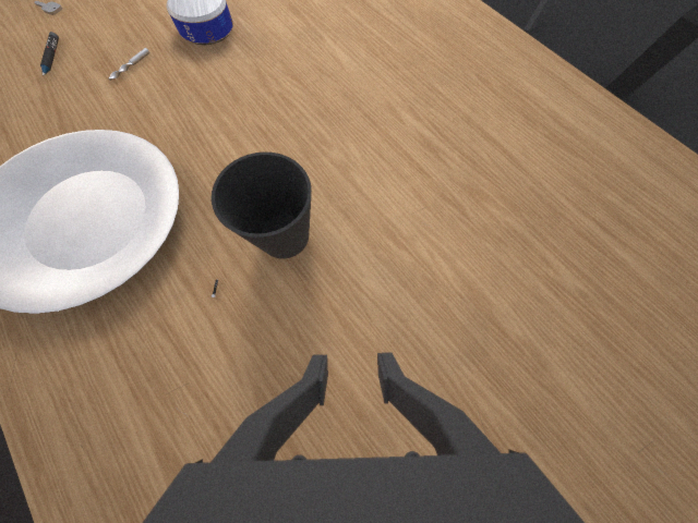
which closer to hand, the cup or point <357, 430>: point <357, 430>
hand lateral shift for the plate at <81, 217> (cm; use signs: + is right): -31.0
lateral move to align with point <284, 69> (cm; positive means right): -10.1
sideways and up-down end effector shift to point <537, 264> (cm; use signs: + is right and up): [22.1, 5.4]
